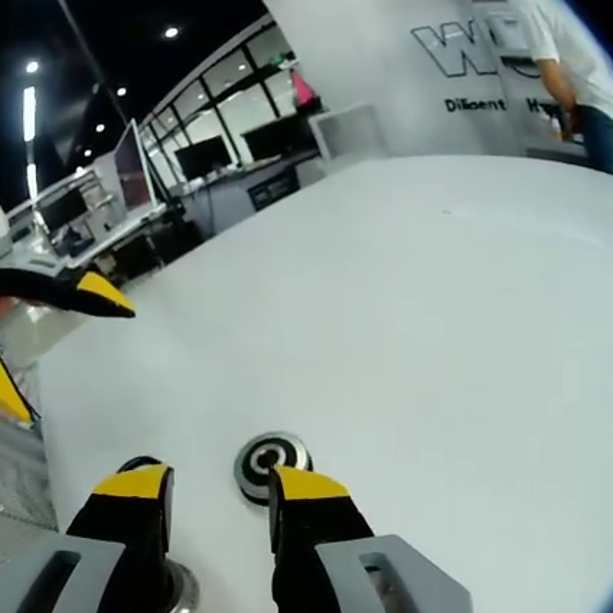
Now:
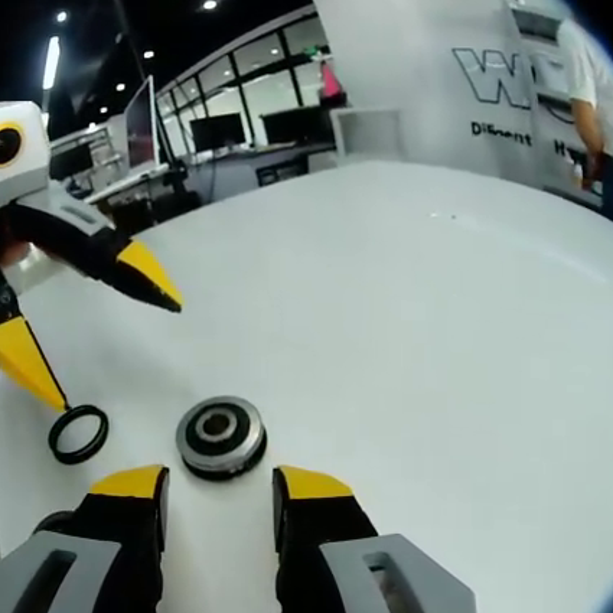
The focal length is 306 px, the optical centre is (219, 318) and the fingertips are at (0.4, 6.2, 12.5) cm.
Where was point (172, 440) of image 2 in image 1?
[230, 474]
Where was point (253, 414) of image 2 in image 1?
[297, 445]
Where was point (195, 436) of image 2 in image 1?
[250, 469]
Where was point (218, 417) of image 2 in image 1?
[270, 452]
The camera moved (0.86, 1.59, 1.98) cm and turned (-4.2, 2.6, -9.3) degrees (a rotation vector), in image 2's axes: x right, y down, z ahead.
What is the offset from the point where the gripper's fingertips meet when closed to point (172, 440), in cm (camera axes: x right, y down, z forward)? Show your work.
In image 1: (230, 474)
Lens distortion: too large to triangulate
Estimated depth ≈ 16.0 cm
Right of the camera ≈ -2.6 cm
Down from the camera ≈ 6.8 cm
From the fingertips = (right, down, depth) - fingertips = (-2.6, 6.8, 16.0) - (0.4, 6.2, 12.5) = (-3.0, 0.6, 3.5) cm
Would the fingertips close on that exact spot? no
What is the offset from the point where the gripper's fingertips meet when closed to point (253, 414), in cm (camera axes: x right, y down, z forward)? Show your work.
In image 1: (297, 445)
Lens distortion: too large to triangulate
Estimated depth ≈ 13.9 cm
Right of the camera ≈ 1.6 cm
Down from the camera ≈ 4.6 cm
From the fingertips = (right, down, depth) - fingertips = (1.6, 4.6, 13.9) - (0.4, 6.2, 12.5) = (1.2, -1.6, 1.4) cm
Would the fingertips close on that exact spot? maybe
